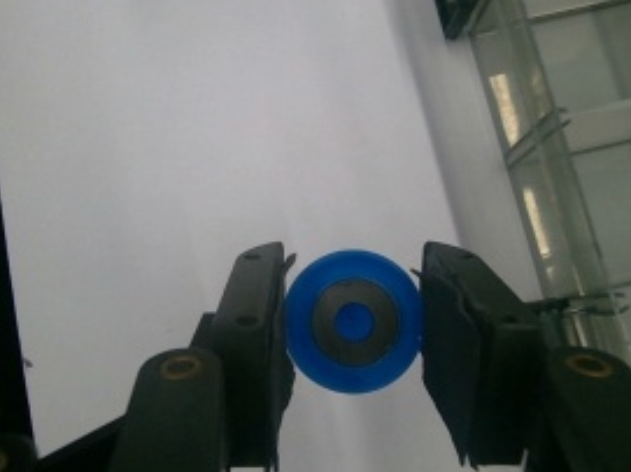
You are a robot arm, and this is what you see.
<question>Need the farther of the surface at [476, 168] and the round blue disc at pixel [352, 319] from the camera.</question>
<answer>The surface at [476, 168].</answer>
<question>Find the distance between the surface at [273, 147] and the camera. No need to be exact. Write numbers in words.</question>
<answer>Seventeen centimetres.</answer>
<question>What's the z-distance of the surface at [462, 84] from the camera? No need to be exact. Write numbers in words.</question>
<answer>Eighteen centimetres.</answer>
